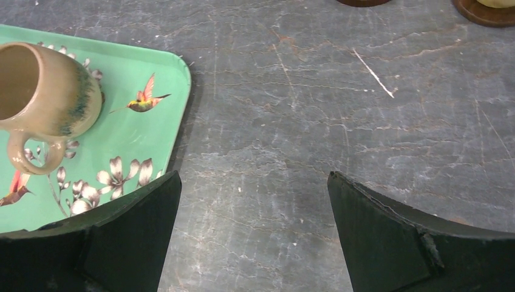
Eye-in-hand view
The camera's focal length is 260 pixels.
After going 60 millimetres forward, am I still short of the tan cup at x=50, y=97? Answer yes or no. yes
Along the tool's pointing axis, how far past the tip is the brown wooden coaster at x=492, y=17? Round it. In the pointing direction, the distance still to close between the jaws and the brown wooden coaster at x=492, y=17 is 7 inches.
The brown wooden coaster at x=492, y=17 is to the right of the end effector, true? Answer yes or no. yes
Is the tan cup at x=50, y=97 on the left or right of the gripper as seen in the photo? Relative to my fingers, the tan cup at x=50, y=97 is on my left.
